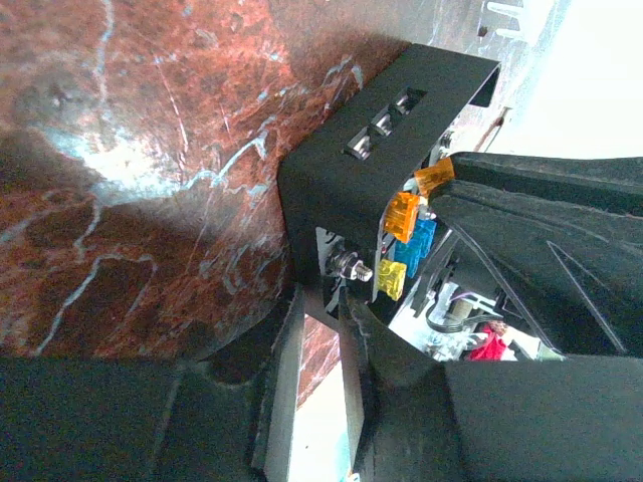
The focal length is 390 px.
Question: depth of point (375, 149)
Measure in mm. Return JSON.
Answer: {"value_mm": 107}

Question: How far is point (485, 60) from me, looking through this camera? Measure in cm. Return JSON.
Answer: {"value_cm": 13.2}

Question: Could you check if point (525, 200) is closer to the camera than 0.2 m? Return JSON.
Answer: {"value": true}

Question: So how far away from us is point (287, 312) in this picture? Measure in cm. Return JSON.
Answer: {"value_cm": 10.9}

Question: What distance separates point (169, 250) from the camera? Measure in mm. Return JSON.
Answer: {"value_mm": 85}

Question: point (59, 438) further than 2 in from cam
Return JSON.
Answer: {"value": false}

